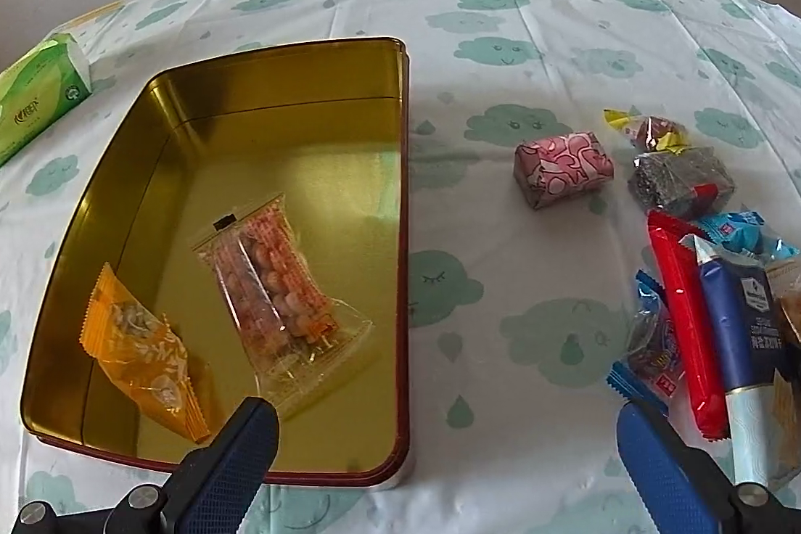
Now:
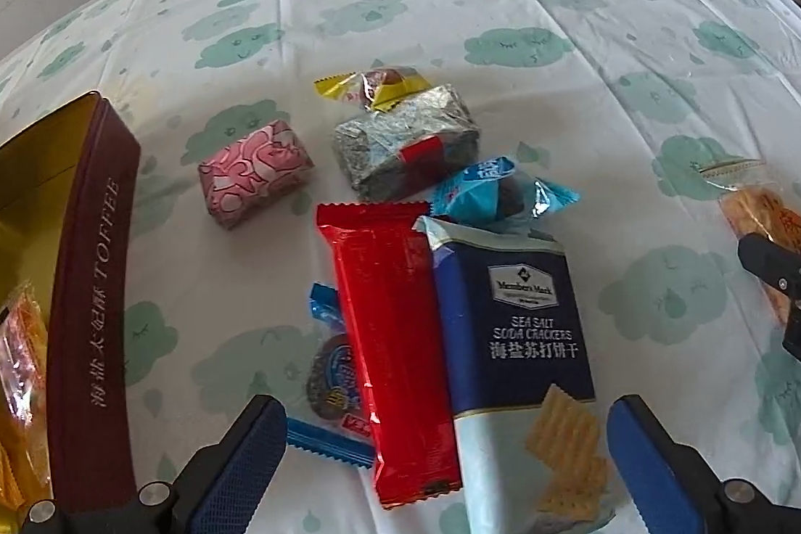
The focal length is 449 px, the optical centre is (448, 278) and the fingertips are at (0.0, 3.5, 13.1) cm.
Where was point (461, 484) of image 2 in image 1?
[731, 437]
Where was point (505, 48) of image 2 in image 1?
[721, 126]
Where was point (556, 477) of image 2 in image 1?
[784, 435]
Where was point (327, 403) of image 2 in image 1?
[652, 362]
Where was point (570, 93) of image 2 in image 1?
[767, 174]
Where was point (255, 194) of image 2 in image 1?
[575, 186]
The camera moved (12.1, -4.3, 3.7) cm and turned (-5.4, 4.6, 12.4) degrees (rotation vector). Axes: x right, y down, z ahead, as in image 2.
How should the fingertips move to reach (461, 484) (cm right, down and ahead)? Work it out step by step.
Same point in image 1: (731, 437)
Lens distortion: too large to triangulate
Depth ≈ 13.3 cm
Right of the camera ≈ 0.4 cm
Down from the camera ≈ 6.6 cm
From the fingertips = (right, down, depth) - fingertips = (0.4, 6.6, 13.3) - (0.0, 3.5, 13.1) = (0.4, 3.1, 0.2) cm
If I closed now, would that point be between the fingertips? no
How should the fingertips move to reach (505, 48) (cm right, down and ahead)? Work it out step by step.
Same point in image 1: (721, 126)
Lens distortion: too large to triangulate
Depth ≈ 25.1 cm
Right of the camera ≈ 3.5 cm
Down from the camera ≈ -14.3 cm
From the fingertips = (right, down, depth) - fingertips = (3.5, -14.3, 25.1) - (0.0, 3.5, 13.1) = (3.5, -17.8, 12.0) cm
If I closed now, would that point be between the fingertips? no
